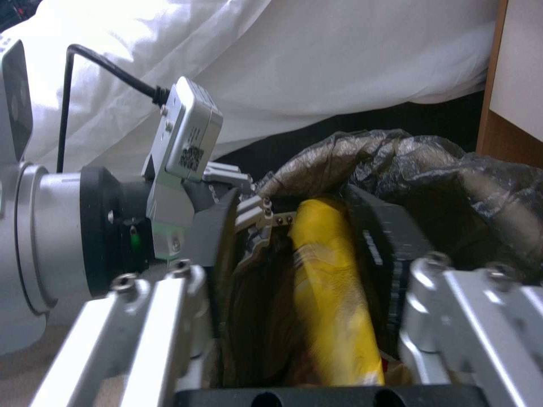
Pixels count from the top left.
Looking at this photo, is point (175, 146) farther from the camera than point (107, 159)?
Options: Yes | No
No
Let me know the depth of point (188, 70).
Options: 0.698 meters | 0.348 meters
0.348 meters
does the camera sit more than 0.1 meters from point (102, 286)
Options: No | Yes
Yes
I need the actual distance from point (169, 194) to point (175, 146), not the on-screen one.
Options: 0.064 meters | 0.026 meters | 0.041 meters | 0.100 meters
0.026 meters
